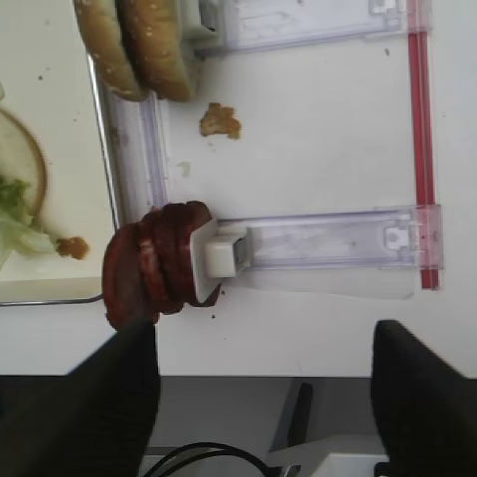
By how much, and which way, is the brown crumb at (218, 121) off to the side of the gripper? Report lengths in cm. Tell me briefly.
Answer:
Just about 2.8cm left.
By how much, and which way, is the tray at (21, 42) off to the side of the gripper? Report lengths in cm. Tell me briefly.
Answer:
Just about 15.3cm left.
Report the distance the brown crumb at (218, 121) lies ahead of the fingertips along the gripper's heading. Report lengths in cm. Tell me briefly.
Answer:
Looks like 20.1cm.
In the wrist cam view, is the brown crumb at (218, 121) up or down from where the gripper points, and by how much? Report lengths in cm. Tell me briefly.
Answer:
2.3cm up relative to the gripper axis.
How big a vertical shift, in the gripper's frame, aims the gripper at the tray at (21, 42)? Report lengths in cm. Tell me briefly.
Answer:
A correction of 6.7cm up.
